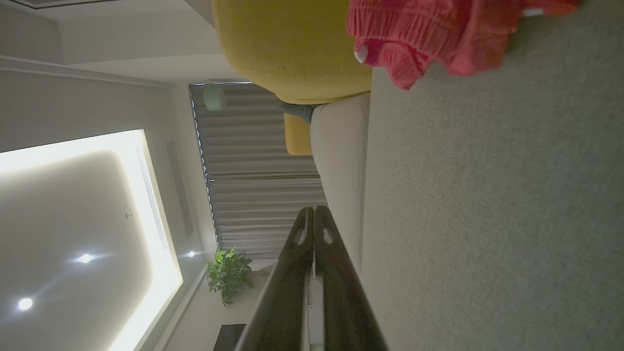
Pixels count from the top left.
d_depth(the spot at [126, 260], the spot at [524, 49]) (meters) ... 2.36
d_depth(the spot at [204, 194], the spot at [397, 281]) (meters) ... 3.76
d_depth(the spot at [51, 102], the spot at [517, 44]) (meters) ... 1.64
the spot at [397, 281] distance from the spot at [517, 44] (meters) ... 0.24
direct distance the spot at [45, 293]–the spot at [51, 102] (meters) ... 1.43
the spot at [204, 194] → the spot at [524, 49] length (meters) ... 4.37
